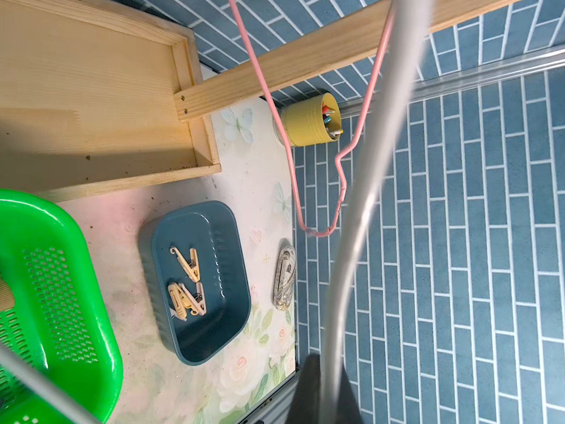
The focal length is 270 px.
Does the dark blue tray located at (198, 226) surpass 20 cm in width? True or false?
false
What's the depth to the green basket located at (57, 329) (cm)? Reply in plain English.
It's about 32.3 cm away.
